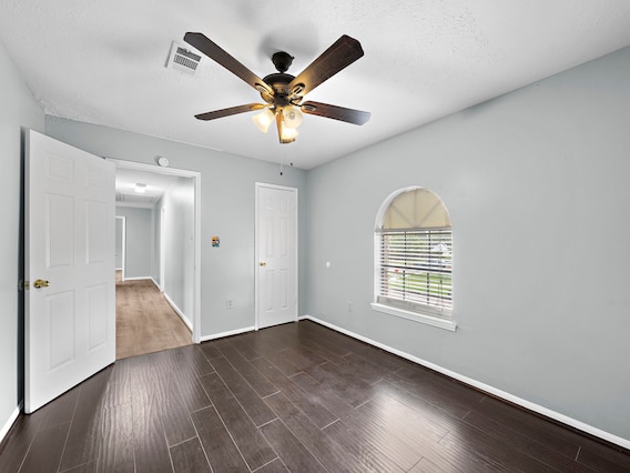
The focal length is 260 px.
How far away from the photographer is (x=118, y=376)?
2.51 meters

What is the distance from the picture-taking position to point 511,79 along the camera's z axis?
80.9 inches

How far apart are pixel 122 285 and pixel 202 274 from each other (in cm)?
568

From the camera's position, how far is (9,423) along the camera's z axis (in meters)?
1.77

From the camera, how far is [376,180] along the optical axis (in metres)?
3.35

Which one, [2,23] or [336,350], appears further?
[336,350]

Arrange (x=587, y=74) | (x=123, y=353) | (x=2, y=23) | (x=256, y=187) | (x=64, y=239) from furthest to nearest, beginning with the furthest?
1. (x=256, y=187)
2. (x=123, y=353)
3. (x=64, y=239)
4. (x=587, y=74)
5. (x=2, y=23)

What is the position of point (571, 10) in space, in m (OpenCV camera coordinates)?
(1.40, -1.23, 1.45)

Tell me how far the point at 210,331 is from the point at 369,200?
2761 millimetres

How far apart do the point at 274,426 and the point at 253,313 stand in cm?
211

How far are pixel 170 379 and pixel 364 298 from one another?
93.1 inches

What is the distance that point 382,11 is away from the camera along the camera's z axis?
4.72 feet

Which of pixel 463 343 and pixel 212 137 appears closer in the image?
pixel 463 343

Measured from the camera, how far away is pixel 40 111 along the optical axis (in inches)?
93.5

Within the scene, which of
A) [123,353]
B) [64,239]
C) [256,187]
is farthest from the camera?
[256,187]

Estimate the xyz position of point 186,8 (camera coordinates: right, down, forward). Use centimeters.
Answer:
(-70, -124, 139)

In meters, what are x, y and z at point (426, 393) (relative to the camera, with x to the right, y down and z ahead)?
(0.98, 1.39, 2.31)

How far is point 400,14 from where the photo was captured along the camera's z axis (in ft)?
4.80

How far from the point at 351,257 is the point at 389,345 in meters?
1.23

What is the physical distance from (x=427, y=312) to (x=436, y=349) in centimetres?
37

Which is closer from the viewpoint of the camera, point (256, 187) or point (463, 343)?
point (463, 343)

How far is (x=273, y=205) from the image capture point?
412cm

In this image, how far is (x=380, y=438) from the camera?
1.79 meters
